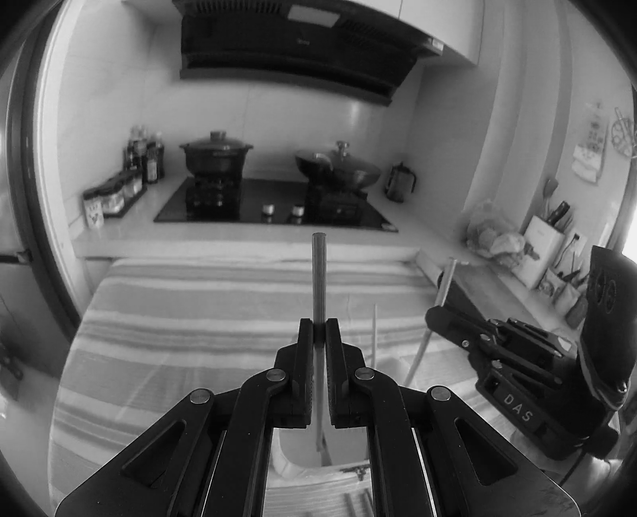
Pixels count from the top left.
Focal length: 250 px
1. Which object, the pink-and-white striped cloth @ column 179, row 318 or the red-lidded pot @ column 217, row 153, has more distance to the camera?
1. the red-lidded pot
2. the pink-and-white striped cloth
1
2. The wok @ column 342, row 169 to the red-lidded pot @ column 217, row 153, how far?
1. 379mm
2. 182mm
1
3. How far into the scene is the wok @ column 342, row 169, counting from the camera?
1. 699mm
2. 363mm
1
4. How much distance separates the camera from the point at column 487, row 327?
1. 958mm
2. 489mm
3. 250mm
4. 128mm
4
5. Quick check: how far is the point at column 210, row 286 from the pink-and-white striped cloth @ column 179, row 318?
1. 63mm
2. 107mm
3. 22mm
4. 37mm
2
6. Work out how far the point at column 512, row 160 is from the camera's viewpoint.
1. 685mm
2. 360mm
1
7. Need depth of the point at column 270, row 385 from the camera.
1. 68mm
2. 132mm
1
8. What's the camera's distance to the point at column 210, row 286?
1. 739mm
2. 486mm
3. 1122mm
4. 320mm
2
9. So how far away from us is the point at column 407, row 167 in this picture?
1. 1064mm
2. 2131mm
1
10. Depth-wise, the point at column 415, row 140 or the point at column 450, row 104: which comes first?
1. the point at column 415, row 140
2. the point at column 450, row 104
2
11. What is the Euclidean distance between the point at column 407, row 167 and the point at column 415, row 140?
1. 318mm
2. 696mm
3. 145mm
3
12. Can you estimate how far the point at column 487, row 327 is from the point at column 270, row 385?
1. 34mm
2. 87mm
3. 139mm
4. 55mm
3
